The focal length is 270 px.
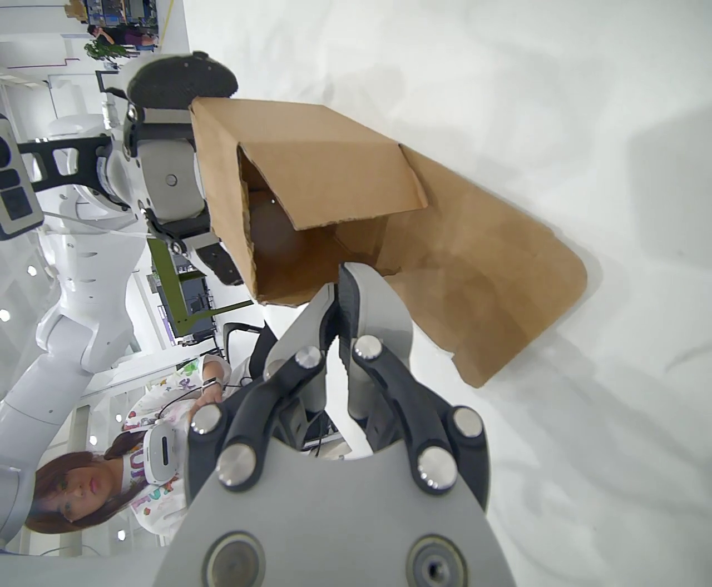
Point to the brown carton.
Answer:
(310,163)

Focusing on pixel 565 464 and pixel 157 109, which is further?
pixel 157 109

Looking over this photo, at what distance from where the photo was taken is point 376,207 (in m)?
0.112

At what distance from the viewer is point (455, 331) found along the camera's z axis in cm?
13.1

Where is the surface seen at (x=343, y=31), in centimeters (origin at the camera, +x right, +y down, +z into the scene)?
(-0.2, -13.6, 13.9)

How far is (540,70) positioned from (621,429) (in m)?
0.121

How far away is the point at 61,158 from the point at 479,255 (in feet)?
0.981

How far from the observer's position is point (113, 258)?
318 millimetres

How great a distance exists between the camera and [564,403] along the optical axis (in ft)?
0.313

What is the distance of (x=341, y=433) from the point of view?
0.334 meters

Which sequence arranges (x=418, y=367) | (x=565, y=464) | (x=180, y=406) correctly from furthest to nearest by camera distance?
(x=180, y=406)
(x=418, y=367)
(x=565, y=464)

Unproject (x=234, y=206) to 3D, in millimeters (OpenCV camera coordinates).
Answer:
(-53, -33, 122)

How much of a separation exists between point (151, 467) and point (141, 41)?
514.2cm

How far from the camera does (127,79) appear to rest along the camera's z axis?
124 mm

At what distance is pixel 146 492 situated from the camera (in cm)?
67.7

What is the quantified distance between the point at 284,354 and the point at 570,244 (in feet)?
0.330

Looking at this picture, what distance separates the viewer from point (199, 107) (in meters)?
0.119

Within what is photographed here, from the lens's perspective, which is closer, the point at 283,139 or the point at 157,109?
the point at 283,139
